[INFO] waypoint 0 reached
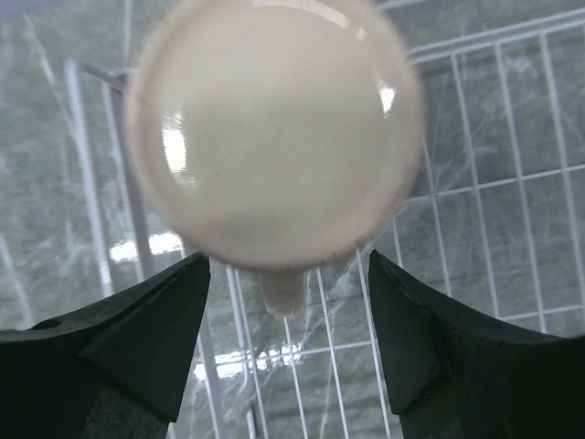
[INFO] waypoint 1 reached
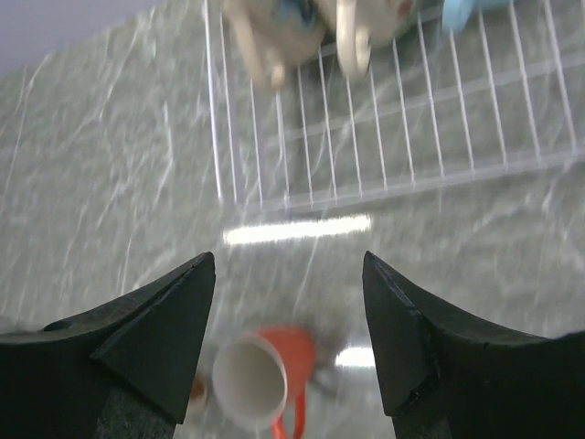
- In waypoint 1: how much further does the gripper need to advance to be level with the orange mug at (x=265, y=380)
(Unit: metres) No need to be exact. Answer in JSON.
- {"value_m": 0.03}
